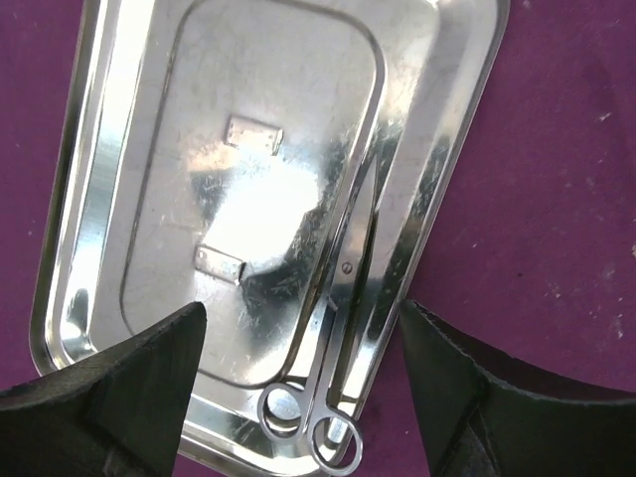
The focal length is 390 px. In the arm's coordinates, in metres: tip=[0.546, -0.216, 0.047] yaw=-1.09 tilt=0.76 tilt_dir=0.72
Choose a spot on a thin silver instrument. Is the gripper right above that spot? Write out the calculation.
Thin silver instrument: pixel (345, 273)
Where the gripper would land: (317, 291)
Offset right in the image ≈ 0.013 m
Offset up in the image ≈ 0.009 m
Image right, in the arm's axes = (cos(yaw), sin(yaw)) = (cos(-1.09), sin(-1.09)) = (0.462, -0.887)
Image up, in the arm's axes = (-sin(yaw), cos(yaw)) = (0.887, 0.462)
Move = offset right × image right + offset up × image up = 0.013 × (0.462, -0.887) + 0.009 × (0.887, 0.462) = (0.014, -0.007) m
Target = tip + move = (0.546, -0.216) + (0.014, -0.007) = (0.560, -0.223) m
Distance to move = √(0.014² + (-0.007)²) = 0.016 m
Lined up (within 0.02 m)? 0.016 < 0.02, so yes
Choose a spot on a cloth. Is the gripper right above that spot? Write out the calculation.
Cloth: pixel (529, 263)
Where the gripper would land: (317, 291)
Offset right in the image ≈ 0.086 m
Offset up in the image ≈ 0.016 m
Image right, in the arm's axes = (cos(yaw), sin(yaw)) = (cos(-1.09), sin(-1.09)) = (0.462, -0.887)
Image up, in the arm's axes = (-sin(yaw), cos(yaw)) = (0.887, 0.462)
Move = offset right × image right + offset up × image up = 0.086 × (0.462, -0.887) + 0.016 × (0.887, 0.462) = (0.054, -0.069) m
Target = tip + move = (0.546, -0.216) + (0.054, -0.069) = (0.600, -0.285) m
Distance to move = √(0.054² + (-0.069)²) = 0.088 m
Lined up (within 0.02 m)? 0.088 ≥ 0.02, so no
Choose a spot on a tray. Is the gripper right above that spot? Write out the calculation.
Tray: pixel (226, 118)
Where the gripper would land: (317, 291)
Offset right in the image ≈ -0.039 m
Offset up in the image ≈ 0.076 m
Image right, in the arm's axes = (cos(yaw), sin(yaw)) = (cos(-1.09), sin(-1.09)) = (0.462, -0.887)
Image up, in the arm's axes = (-sin(yaw), cos(yaw)) = (0.887, 0.462)
Move = offset right × image right + offset up × image up = -0.039 × (0.462, -0.887) + 0.076 × (0.887, 0.462) = (0.049, 0.070) m
Target = tip + move = (0.546, -0.216) + (0.049, 0.070) = (0.595, -0.146) m
Distance to move = √(0.049² + 0.070²) = 0.085 m
Lined up (within 0.02 m)? 0.085 ≥ 0.02, so no
